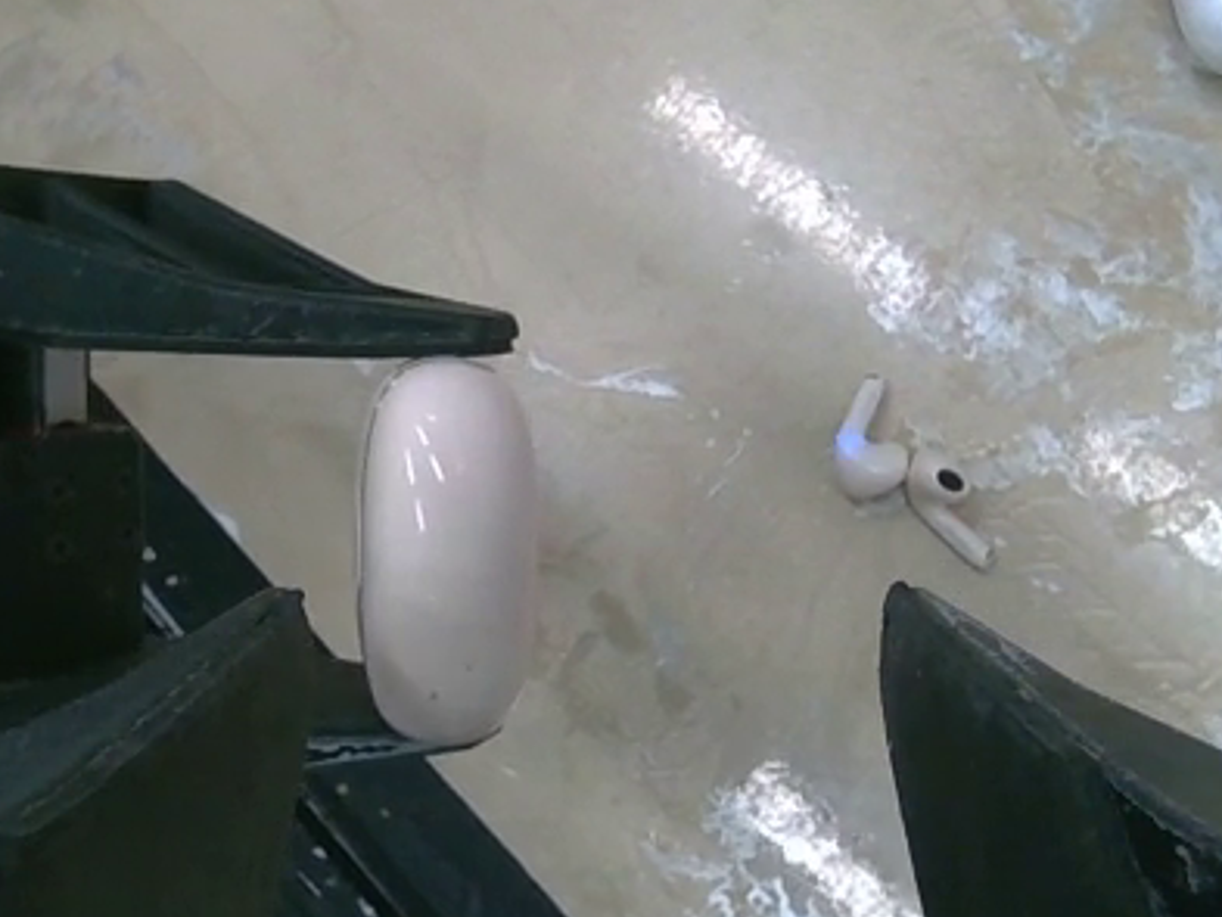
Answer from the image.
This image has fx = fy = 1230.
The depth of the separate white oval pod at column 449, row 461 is 160 millimeters.
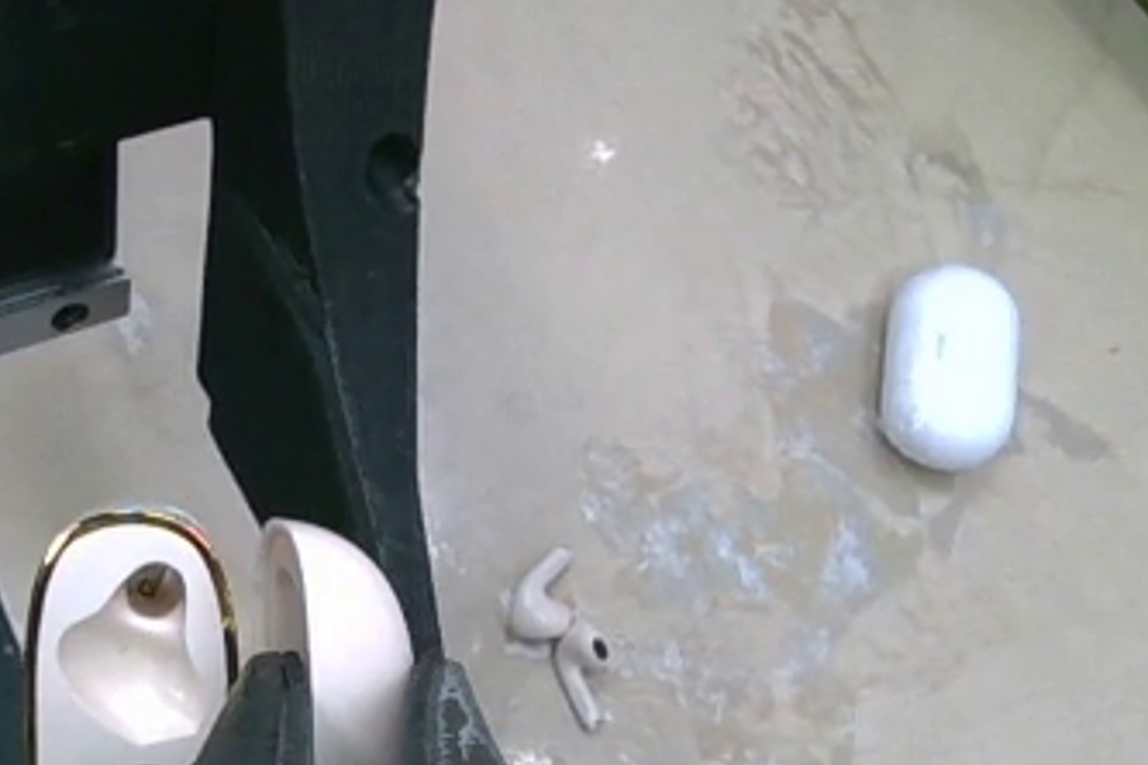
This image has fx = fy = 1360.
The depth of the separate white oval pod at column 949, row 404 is 411 millimeters.
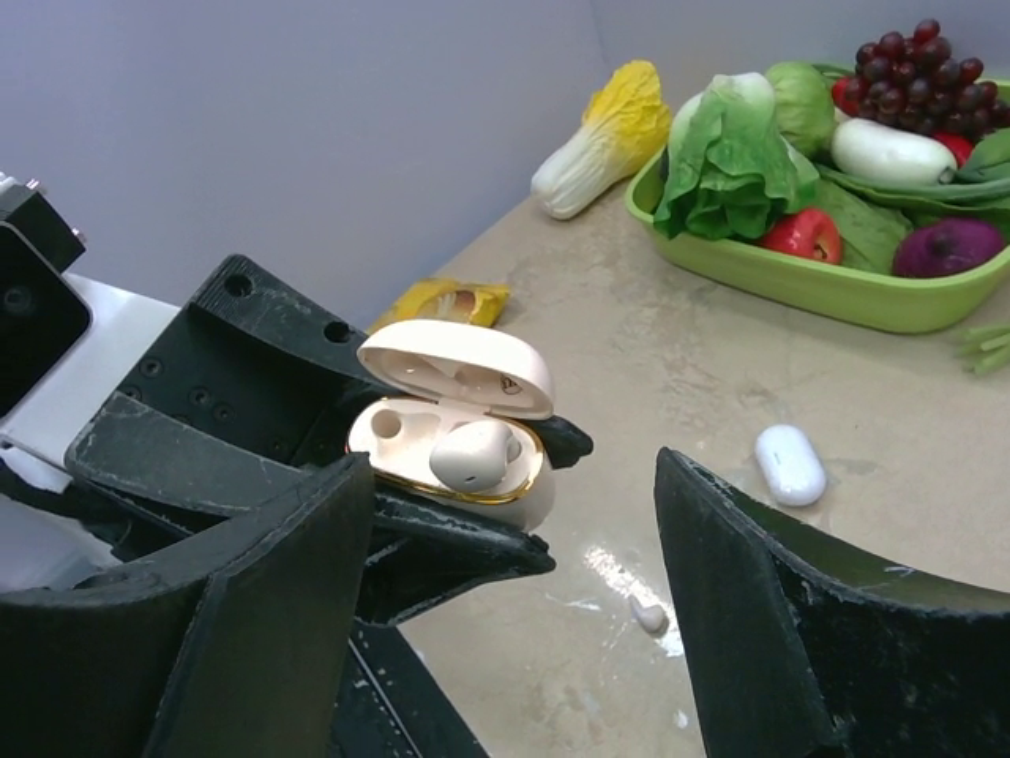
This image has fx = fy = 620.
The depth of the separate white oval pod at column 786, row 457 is 454 millimeters.
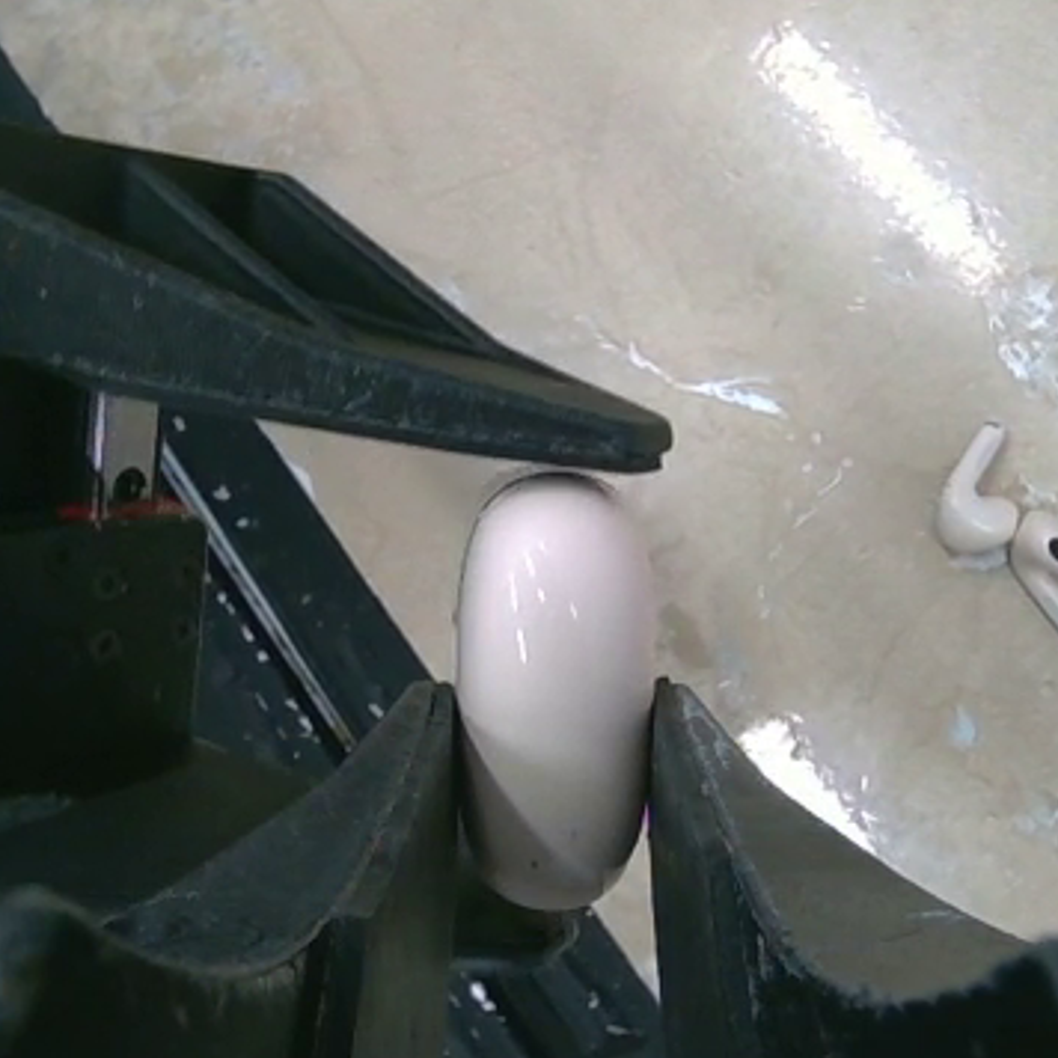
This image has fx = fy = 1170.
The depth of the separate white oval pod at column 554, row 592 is 127 millimeters.
